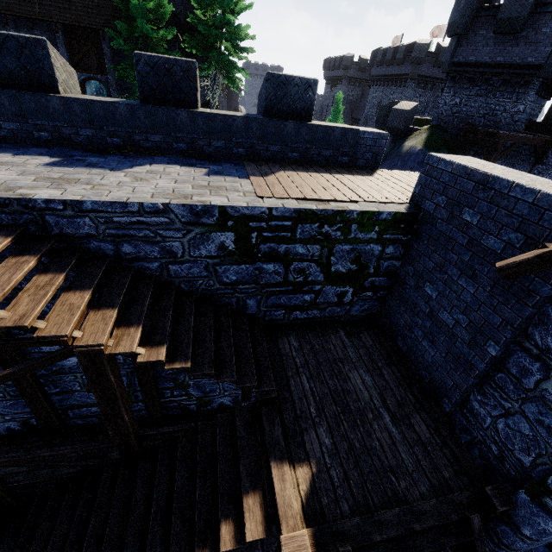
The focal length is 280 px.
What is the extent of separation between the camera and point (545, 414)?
3.57 metres

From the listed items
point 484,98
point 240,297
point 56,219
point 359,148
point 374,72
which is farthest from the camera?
point 374,72

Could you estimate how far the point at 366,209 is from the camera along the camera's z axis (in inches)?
207

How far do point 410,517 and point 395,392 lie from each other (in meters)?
1.97

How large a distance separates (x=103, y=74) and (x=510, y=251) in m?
29.2

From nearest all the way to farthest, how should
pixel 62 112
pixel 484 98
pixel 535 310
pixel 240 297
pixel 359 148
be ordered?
pixel 535 310 → pixel 240 297 → pixel 62 112 → pixel 359 148 → pixel 484 98

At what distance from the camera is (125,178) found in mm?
5211

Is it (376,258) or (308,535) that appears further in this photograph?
(376,258)

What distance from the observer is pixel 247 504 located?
3764 mm

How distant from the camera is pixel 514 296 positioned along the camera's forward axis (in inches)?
150

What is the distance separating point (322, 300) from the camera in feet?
20.5

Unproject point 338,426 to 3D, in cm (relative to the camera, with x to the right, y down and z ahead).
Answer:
(105, 252, 461)

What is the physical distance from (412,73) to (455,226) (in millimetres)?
37190

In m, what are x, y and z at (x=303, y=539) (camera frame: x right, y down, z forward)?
(0.32, 3.06, 3.21)

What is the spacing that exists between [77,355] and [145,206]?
230cm

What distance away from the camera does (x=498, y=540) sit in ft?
13.0

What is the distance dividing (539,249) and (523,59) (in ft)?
65.7

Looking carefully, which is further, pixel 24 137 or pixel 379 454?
pixel 24 137

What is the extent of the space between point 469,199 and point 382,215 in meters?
1.37

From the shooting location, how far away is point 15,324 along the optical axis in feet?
9.99

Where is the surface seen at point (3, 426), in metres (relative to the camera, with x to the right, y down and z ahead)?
(-6.48, 3.57, 6.55)

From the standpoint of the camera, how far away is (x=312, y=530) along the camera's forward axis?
3436mm
